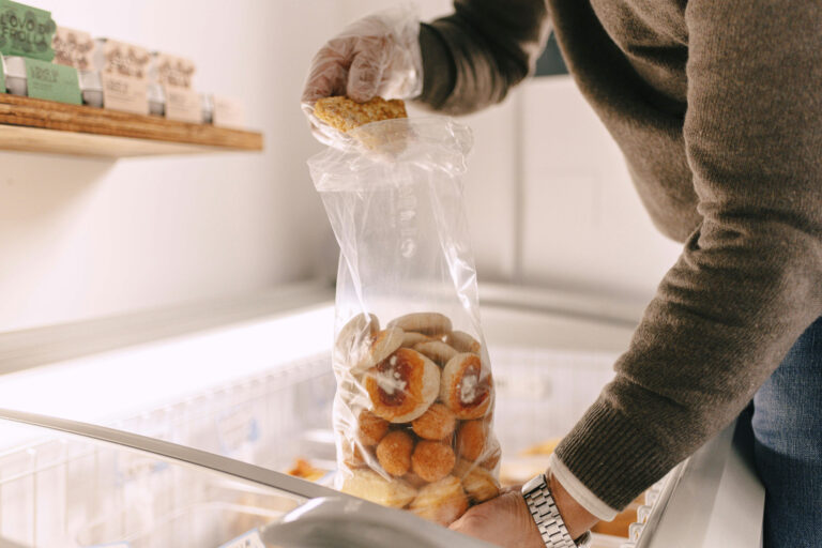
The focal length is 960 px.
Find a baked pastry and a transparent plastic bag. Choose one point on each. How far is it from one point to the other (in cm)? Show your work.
Baked pastry: pixel (356, 111), depth ~ 97.0 cm
Transparent plastic bag: pixel (408, 320), depth ~ 88.0 cm
Offset across the image ~ 21.2 cm
Depth offset = 97.0 - 88.0 = 9.0 cm
Total distance = sqrt(offset across the image**2 + depth offset**2) = sqrt(21.2**2 + 9.0**2) = 23.0 cm
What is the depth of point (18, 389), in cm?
102.3
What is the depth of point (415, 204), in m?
0.925
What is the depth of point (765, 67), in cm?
78.2
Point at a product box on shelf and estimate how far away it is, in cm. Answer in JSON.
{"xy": [122, 75], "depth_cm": 118.0}
